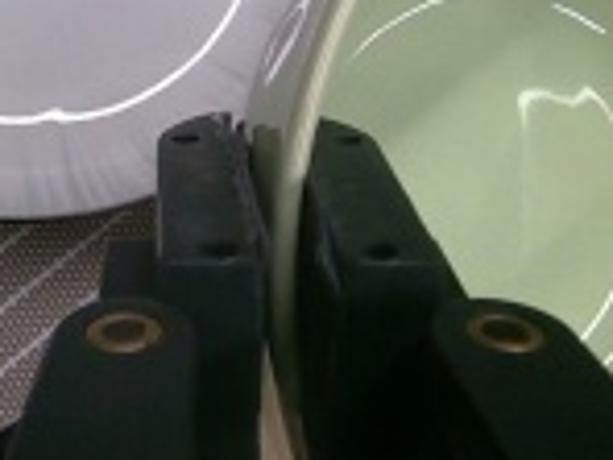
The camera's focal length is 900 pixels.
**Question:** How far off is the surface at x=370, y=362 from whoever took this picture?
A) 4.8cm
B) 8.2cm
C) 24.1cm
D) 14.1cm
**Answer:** B

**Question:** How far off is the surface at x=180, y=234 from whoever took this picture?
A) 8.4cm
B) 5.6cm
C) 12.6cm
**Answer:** A

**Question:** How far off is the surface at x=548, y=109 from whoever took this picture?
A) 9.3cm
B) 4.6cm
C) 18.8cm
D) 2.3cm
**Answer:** C

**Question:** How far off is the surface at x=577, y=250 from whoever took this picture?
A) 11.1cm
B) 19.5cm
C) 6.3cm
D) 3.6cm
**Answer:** B

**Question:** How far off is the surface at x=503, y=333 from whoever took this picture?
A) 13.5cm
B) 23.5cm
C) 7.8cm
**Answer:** C

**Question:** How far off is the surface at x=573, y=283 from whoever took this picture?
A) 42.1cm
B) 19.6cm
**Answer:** B

